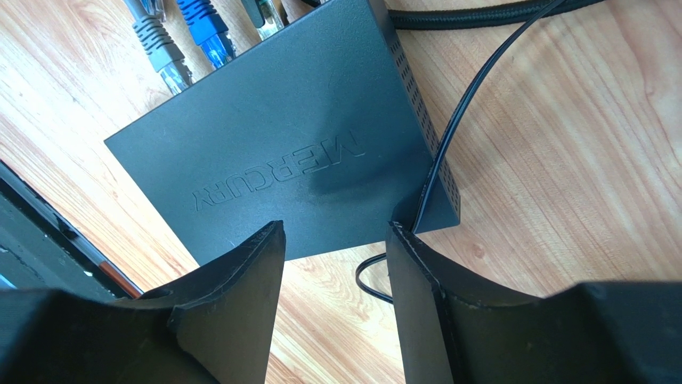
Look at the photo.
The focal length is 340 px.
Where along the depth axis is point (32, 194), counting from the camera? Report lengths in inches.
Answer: 11.7 in
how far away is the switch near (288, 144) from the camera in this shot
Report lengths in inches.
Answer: 6.0 in
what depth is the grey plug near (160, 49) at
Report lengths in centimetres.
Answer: 15.1 cm
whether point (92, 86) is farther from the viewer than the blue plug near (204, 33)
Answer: Yes
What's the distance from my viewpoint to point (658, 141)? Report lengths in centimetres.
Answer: 13.1 cm
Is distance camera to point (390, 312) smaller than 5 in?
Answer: No
